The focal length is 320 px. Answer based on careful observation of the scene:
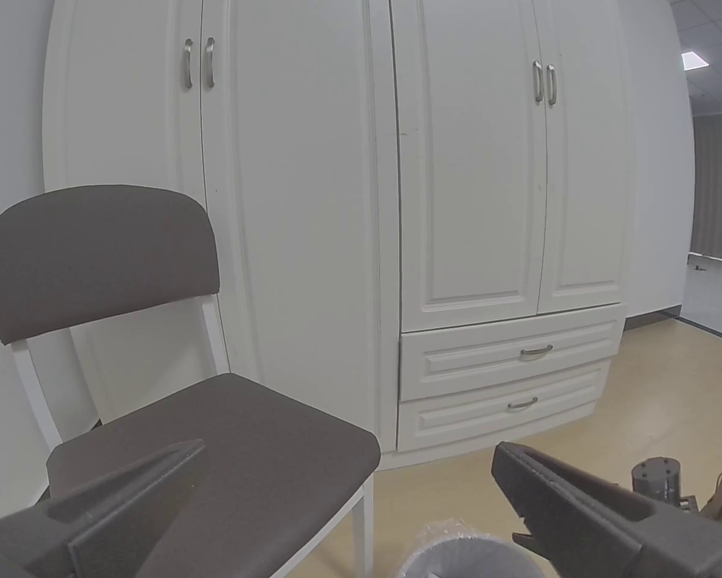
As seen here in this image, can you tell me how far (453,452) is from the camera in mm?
883

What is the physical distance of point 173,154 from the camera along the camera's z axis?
1.770ft

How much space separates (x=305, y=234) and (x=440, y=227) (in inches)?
11.60

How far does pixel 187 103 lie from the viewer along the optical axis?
51.9 cm

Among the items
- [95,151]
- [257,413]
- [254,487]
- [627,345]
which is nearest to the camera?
[254,487]

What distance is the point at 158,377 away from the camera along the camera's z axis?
2.088 ft

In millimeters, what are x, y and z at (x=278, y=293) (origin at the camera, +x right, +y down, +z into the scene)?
(-175, 9, 653)

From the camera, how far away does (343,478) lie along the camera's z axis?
13.00 inches

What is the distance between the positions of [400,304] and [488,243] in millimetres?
258

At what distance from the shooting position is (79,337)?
0.57m

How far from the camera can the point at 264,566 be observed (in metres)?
0.22

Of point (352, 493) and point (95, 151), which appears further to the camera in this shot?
point (95, 151)

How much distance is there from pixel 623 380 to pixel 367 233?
140.7 cm

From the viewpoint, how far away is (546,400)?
892 millimetres

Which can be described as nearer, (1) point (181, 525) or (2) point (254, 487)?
(1) point (181, 525)

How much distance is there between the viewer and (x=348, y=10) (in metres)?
0.53

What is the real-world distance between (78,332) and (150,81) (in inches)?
22.91

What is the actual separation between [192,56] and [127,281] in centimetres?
46.3

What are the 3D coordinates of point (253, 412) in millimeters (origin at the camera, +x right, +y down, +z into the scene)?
(-165, 190, 450)

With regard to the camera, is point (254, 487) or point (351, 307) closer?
point (254, 487)

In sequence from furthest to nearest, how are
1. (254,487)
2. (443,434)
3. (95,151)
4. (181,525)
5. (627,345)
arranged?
(627,345)
(443,434)
(95,151)
(254,487)
(181,525)

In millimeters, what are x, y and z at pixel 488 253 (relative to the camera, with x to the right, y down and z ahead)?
(305, -86, 727)

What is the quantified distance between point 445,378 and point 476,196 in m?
0.45
